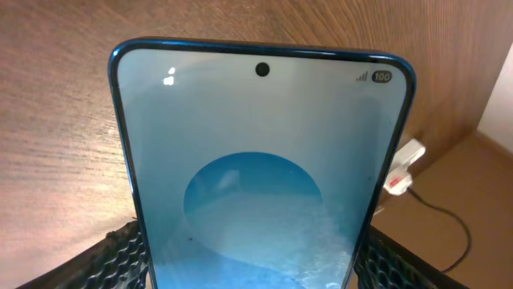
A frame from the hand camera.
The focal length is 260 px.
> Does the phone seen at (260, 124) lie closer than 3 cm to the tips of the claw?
Nope
